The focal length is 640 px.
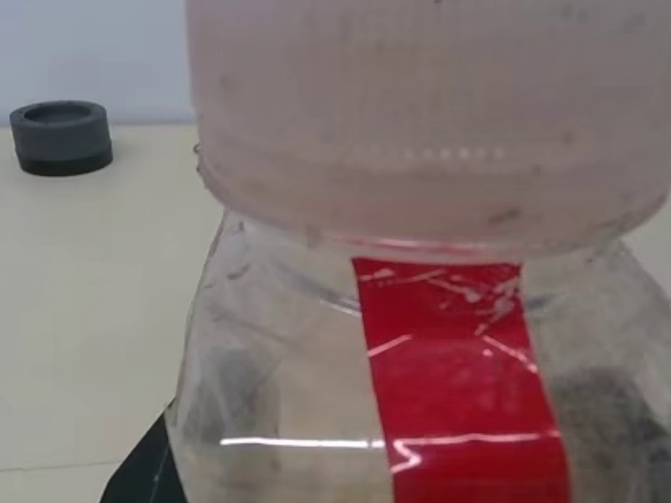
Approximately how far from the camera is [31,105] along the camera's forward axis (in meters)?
0.482

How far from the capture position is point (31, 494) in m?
0.199

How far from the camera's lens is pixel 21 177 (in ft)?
1.467

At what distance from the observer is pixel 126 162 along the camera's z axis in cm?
47.4

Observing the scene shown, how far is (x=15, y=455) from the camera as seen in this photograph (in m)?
0.213

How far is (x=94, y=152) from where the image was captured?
1.502 feet

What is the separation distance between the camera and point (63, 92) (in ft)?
1.741
